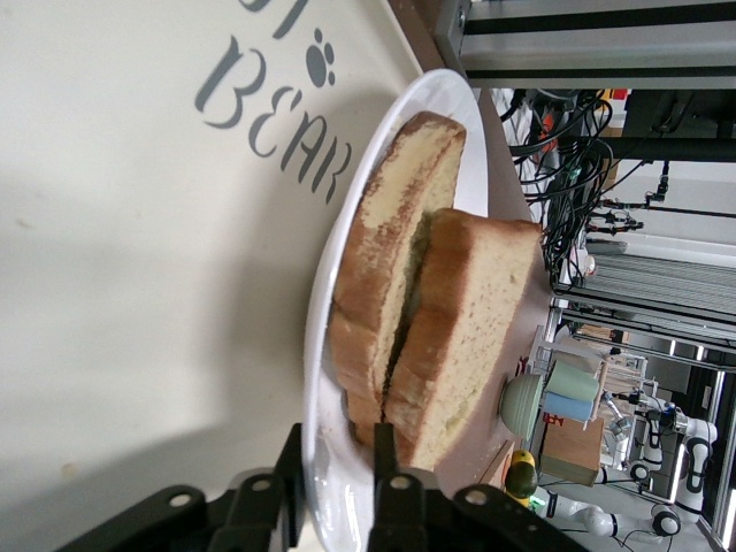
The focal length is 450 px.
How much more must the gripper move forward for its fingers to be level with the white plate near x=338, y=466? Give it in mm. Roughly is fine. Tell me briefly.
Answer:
Roughly 10 millimetres ahead of the tips.
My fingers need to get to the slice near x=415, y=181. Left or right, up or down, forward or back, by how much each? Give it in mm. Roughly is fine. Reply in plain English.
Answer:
To get to the slice near x=415, y=181: 25 millimetres to the right, 96 millimetres up and 11 millimetres back.
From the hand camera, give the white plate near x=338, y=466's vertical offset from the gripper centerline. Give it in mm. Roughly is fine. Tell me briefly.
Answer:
Should be 12 millimetres down.
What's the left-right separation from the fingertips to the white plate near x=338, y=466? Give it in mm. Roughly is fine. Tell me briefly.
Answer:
Approximately 3 millimetres to the left.
